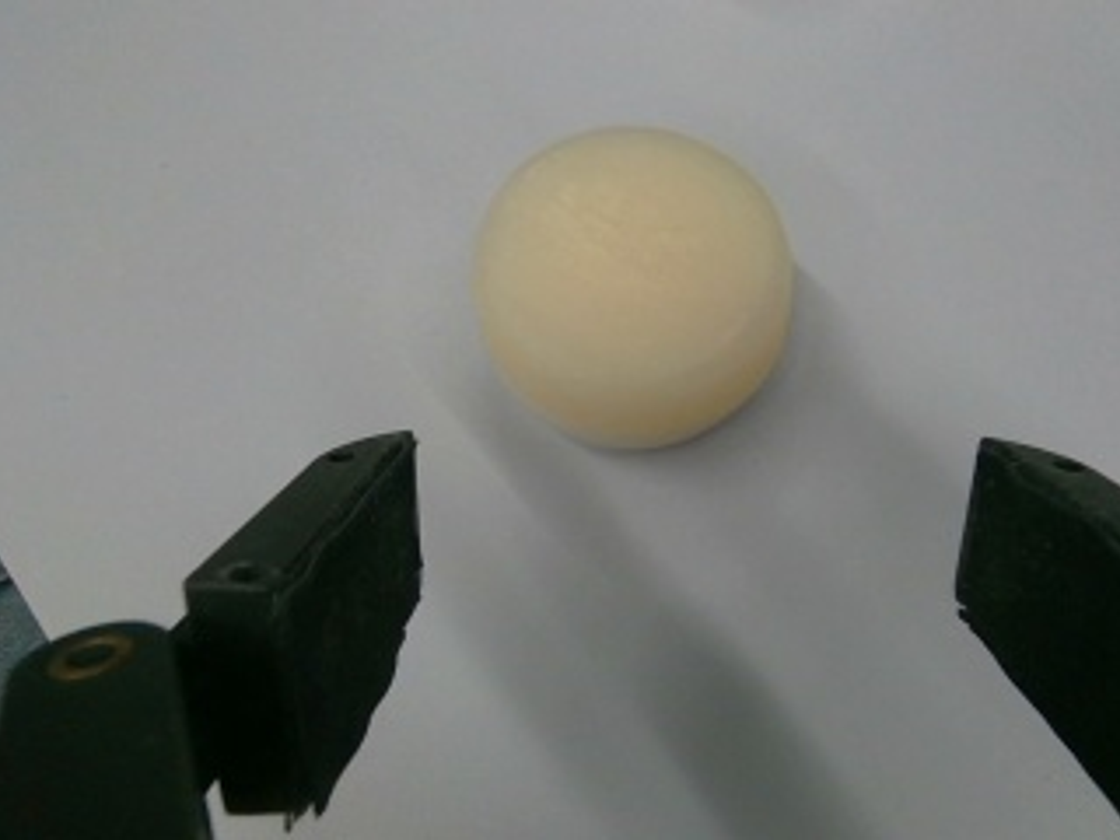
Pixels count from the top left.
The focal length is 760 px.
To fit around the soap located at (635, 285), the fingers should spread 65 mm.
